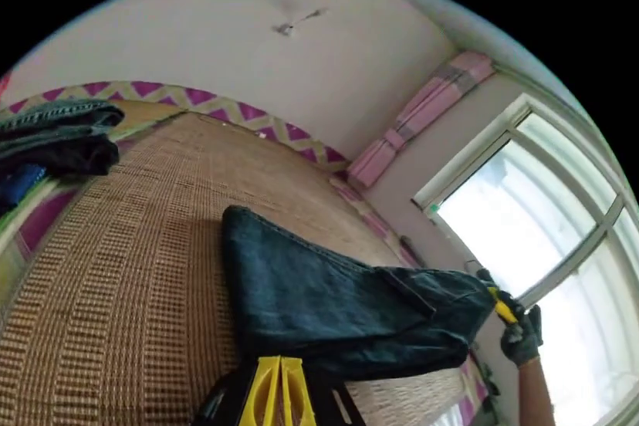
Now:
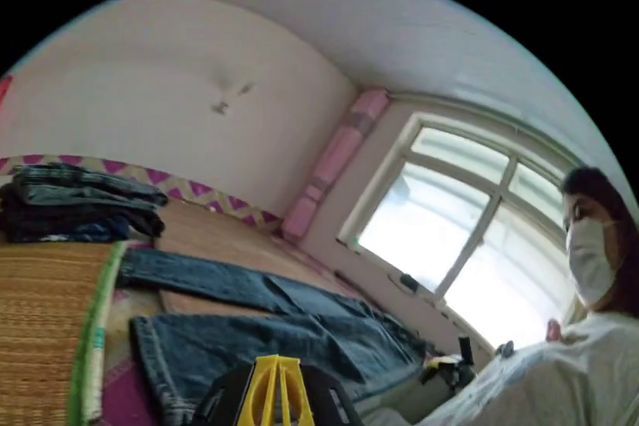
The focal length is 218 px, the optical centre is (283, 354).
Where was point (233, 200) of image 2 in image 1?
[292, 129]
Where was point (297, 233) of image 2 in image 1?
[365, 181]
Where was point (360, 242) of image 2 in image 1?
[439, 211]
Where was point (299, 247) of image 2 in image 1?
[363, 197]
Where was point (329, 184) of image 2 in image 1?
[414, 134]
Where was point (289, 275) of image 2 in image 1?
[336, 241]
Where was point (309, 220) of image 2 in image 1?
[382, 170]
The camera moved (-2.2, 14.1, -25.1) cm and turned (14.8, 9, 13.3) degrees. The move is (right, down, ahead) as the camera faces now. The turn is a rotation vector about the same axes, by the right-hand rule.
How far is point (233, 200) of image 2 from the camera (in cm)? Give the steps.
Match in image 1: (292, 129)
Lens distortion: too large to triangulate
Estimated depth ≈ 164.2 cm
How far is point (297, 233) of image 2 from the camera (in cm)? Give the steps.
Match in image 1: (365, 181)
Lens distortion: too large to triangulate
Estimated depth ≈ 188.1 cm
